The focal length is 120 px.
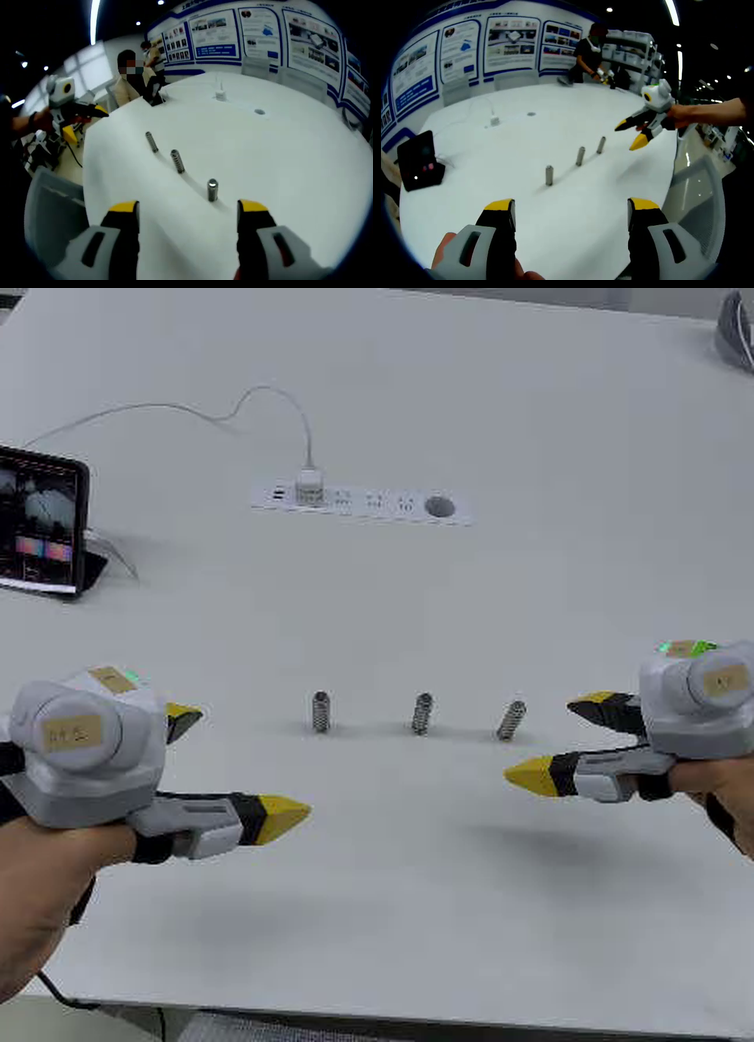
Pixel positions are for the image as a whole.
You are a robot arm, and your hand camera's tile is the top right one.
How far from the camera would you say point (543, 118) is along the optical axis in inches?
19.97

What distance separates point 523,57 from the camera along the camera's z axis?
1620 millimetres

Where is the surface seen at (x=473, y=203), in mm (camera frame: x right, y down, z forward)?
(-206, 129, 181)

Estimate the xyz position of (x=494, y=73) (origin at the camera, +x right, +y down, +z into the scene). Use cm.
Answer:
(-119.6, -110.8, 147.4)

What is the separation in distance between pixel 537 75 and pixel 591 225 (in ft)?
3.879

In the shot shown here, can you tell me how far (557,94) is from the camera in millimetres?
816

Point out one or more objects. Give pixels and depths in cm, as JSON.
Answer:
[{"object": "person", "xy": [590, 52], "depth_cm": 122.6}]

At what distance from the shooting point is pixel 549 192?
24.6 cm

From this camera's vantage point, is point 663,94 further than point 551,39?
No

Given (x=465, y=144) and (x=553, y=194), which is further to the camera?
(x=465, y=144)

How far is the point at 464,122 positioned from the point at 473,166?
1.058 feet

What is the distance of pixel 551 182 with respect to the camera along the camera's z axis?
257mm

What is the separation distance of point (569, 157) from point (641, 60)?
2687mm

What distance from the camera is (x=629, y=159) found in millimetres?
363

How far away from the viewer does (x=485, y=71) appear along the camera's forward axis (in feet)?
4.439

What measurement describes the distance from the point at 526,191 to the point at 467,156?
22.9cm

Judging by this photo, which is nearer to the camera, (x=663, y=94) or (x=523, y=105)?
(x=663, y=94)

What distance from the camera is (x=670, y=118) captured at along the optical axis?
0.239 m
